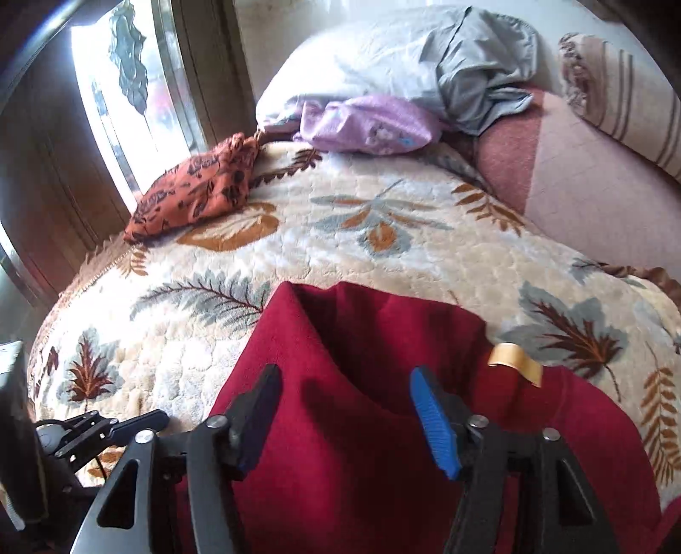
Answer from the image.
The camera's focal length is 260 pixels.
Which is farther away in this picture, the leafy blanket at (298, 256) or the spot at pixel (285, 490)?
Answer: the leafy blanket at (298, 256)
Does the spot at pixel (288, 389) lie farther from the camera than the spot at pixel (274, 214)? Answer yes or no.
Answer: no
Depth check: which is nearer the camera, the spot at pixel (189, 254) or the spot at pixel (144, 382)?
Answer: the spot at pixel (144, 382)
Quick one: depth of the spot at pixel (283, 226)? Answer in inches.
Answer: 11.9 in
